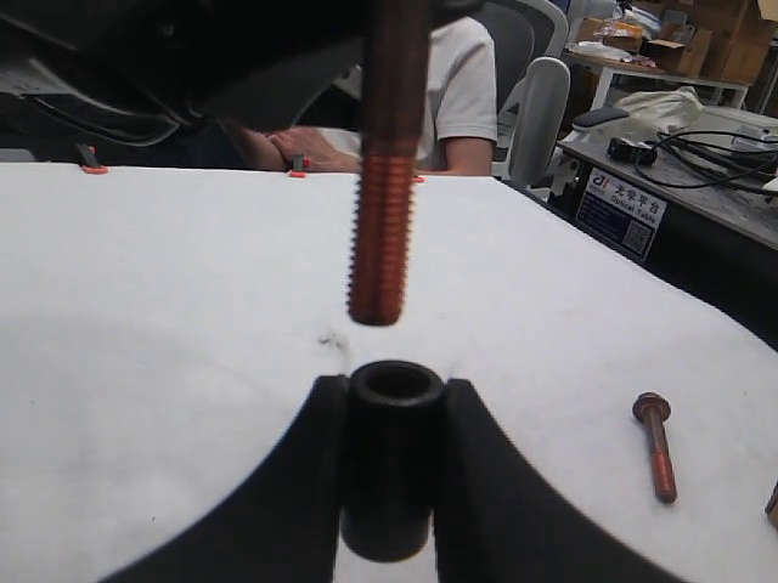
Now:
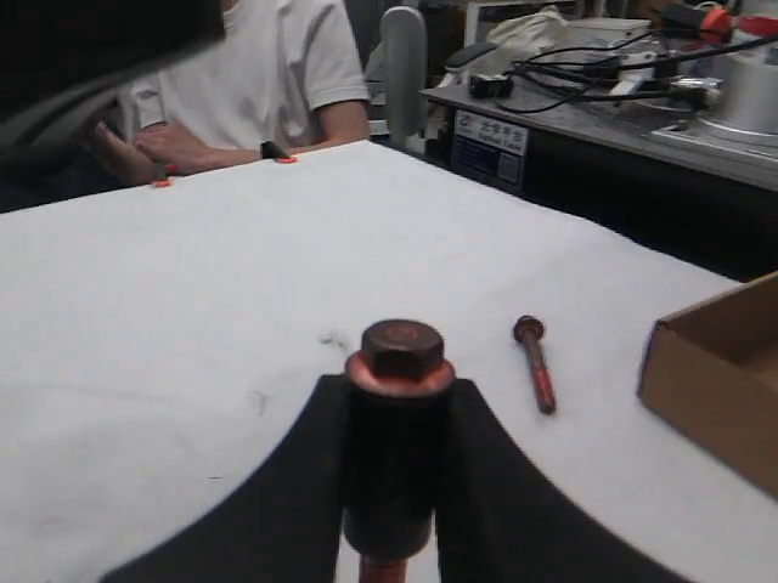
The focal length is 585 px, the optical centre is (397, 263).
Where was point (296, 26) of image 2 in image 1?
[444, 55]
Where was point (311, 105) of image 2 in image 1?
[440, 134]
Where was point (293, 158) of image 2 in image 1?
[420, 178]
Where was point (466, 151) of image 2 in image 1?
[593, 210]
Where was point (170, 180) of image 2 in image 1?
[303, 174]
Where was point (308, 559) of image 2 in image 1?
on the gripper
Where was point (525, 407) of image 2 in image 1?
[639, 490]
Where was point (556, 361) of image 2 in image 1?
[676, 449]
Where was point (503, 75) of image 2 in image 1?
[646, 144]
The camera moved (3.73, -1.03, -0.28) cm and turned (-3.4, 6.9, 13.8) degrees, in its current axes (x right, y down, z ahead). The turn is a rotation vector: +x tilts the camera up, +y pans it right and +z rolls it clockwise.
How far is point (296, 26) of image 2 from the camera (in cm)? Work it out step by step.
In image 1: (444, 55)
Lens distortion: small
Without the rotation = (444, 55) rotated by (3.4, -6.9, -13.8) degrees = (318, 18)
Parallax in x = 318 - 296 = 22 px
Pixels from centre = 318 - 397 = -79 px
Depth = (focal length * move right - pixels from centre * move ahead) / parallax = (585 * 3.73 - (-79) * (-0.28)) / 22 = (2182.05 - 22.12) / 22 = 2159.93 / 22 = 98.2 cm
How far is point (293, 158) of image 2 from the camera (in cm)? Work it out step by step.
In image 1: (420, 178)
Lens distortion: small
Without the rotation = (420, 178) rotated by (3.4, -6.9, -13.8) degrees = (324, 147)
Parallax in x = 324 - 293 = 31 px
Pixels from centre = 324 - 397 = -73 px
Depth = (focal length * move right - pixels from centre * move ahead) / parallax = (585 * 3.73 - (-73) * (-0.28)) / 31 = (2182.05 - 20.44) / 31 = 2161.61 / 31 = 69.7 cm
